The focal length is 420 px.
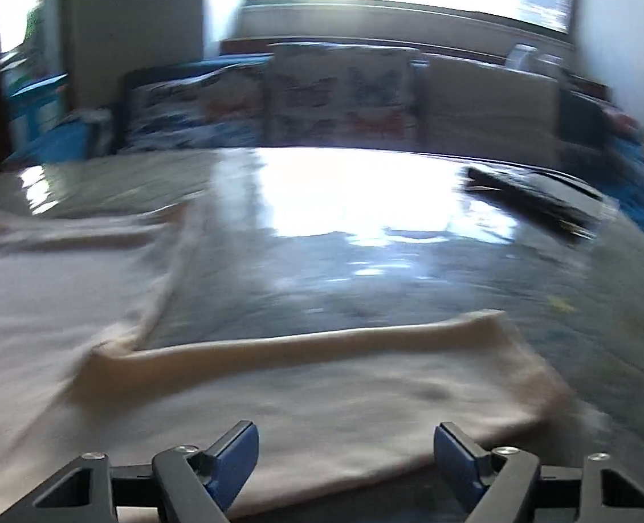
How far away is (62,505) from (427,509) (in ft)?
0.449

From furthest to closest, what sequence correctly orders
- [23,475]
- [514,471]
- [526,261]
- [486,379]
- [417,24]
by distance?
[417,24] > [526,261] > [486,379] > [23,475] > [514,471]

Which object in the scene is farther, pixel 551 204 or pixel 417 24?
pixel 417 24

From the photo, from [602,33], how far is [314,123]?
1.845m

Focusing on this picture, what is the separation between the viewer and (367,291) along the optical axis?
0.901 ft

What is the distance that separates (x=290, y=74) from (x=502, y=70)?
35.38 inches

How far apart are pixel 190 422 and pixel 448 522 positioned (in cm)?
12.5

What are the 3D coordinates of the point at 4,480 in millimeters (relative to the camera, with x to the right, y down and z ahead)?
(-149, 91, 133)

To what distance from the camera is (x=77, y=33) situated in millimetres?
1715

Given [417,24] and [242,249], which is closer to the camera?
[242,249]

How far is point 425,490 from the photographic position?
6.00 inches

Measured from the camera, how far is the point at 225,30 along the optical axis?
6.673ft

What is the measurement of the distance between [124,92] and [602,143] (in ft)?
7.440

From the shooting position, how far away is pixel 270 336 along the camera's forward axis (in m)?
0.236

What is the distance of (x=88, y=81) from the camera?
6.047ft

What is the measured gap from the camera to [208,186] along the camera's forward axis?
17.41 inches

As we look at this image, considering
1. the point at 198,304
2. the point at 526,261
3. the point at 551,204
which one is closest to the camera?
the point at 198,304

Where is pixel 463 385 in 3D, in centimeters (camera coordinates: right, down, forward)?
(7.2, 6.2, 20.0)

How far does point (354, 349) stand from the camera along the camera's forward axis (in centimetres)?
22.4

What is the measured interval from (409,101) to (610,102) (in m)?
1.254

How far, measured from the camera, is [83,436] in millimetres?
166

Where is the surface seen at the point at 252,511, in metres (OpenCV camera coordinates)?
(-0.028, 0.096, 0.142)

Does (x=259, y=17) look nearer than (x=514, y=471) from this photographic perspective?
No
